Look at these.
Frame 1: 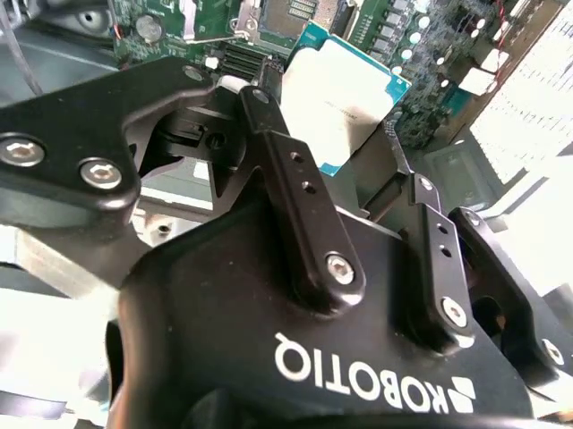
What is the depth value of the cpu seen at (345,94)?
Roughly 129 millimetres.
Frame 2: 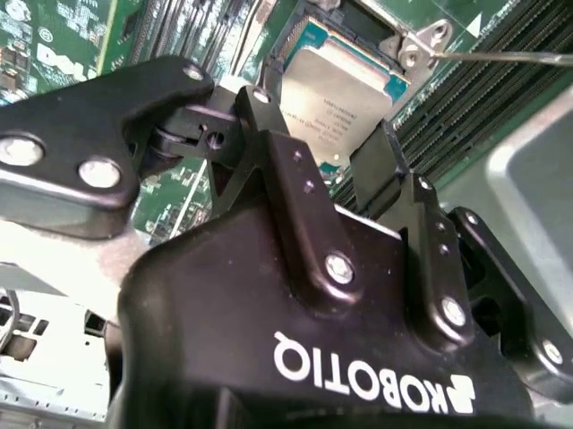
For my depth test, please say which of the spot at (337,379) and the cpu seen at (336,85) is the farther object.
The cpu seen at (336,85).
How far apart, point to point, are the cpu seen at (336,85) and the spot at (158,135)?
Roughly 65 millimetres.
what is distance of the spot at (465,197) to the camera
Roughly 181 millimetres.
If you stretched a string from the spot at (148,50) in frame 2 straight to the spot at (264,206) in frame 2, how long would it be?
Roughly 113 millimetres.
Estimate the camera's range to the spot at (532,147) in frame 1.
Roughly 237 millimetres.
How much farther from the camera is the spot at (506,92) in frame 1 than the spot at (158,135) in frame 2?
177 millimetres.
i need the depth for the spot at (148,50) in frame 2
Roughly 147 millimetres.
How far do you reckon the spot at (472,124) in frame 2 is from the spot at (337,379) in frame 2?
Roughly 153 millimetres.
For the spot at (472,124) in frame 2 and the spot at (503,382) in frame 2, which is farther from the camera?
The spot at (472,124) in frame 2.
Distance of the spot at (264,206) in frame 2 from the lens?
Roughly 73 millimetres.
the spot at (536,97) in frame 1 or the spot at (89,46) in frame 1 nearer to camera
The spot at (536,97) in frame 1.
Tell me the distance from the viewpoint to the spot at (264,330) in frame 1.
Roughly 53 millimetres.
